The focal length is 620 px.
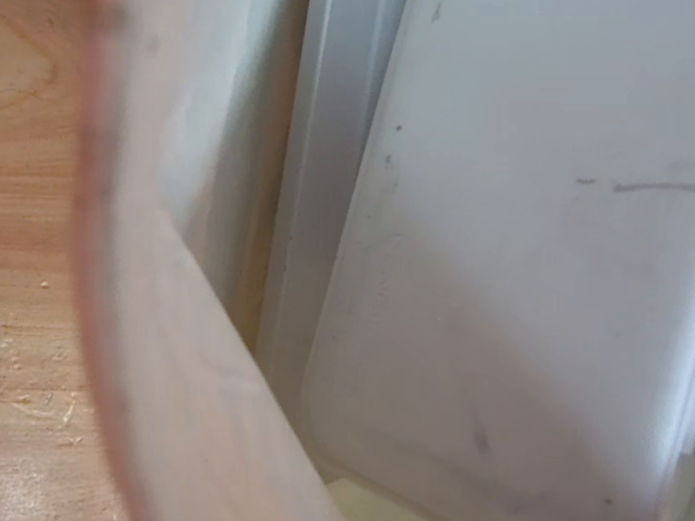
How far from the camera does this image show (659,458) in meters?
0.124

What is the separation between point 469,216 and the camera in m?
0.146

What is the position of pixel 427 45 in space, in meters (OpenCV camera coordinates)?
(0.019, -0.050, 0.158)

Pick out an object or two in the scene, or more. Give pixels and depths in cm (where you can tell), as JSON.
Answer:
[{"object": "round-cornered pencil case", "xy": [567, 180], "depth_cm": 13.5}, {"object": "slimmer white box", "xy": [360, 38]}]

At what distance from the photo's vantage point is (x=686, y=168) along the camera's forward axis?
4.92 inches

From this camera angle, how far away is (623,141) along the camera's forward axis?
0.428 ft

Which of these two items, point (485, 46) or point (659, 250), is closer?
point (659, 250)

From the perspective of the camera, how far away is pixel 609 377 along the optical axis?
0.128 meters

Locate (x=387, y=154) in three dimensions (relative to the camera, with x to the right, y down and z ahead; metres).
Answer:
(0.010, -0.025, 0.161)

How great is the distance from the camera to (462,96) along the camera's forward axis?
0.150 metres

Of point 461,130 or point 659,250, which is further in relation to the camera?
point 461,130

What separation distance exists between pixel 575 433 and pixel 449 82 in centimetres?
8.1

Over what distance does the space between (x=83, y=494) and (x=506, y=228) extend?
9.07 inches

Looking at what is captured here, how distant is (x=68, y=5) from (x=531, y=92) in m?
0.194

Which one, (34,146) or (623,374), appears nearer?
(623,374)

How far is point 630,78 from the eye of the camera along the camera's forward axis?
131 millimetres

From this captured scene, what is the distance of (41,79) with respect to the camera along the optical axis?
0.806 feet

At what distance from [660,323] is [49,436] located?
9.70 inches
